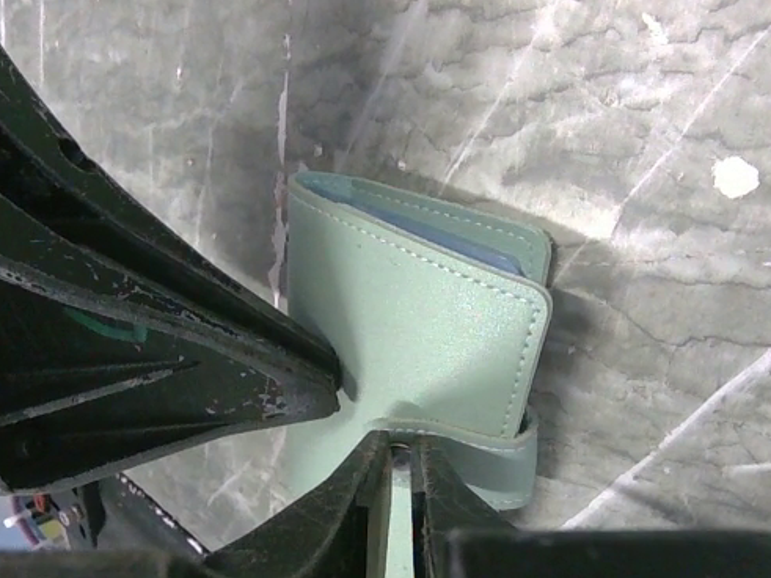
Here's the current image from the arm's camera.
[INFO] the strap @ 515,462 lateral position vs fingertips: right 2.5 cm
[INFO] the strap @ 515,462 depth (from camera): 14.5 cm
